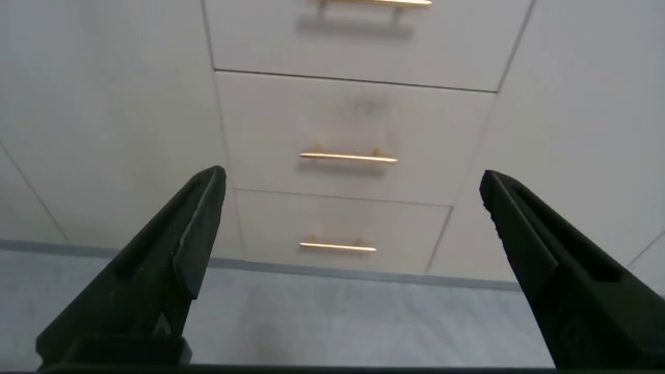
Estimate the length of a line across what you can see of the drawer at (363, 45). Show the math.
Real size ≈ 34.8 cm
Edge pixels: (212, 45), (512, 45)
Apparent size = 512 − 212 = 300 px
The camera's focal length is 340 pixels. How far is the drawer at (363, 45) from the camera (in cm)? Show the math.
Depth = focal length × real size ÷ apparent size = 340 × 34.8 ÷ 300 = 39.4 cm
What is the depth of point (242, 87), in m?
0.435
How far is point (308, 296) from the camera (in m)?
0.736
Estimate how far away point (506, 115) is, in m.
0.435
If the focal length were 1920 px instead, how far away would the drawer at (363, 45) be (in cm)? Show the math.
Depth = focal length × real size ÷ apparent size = 1920 × 34.8 ÷ 300 = 222.7 cm
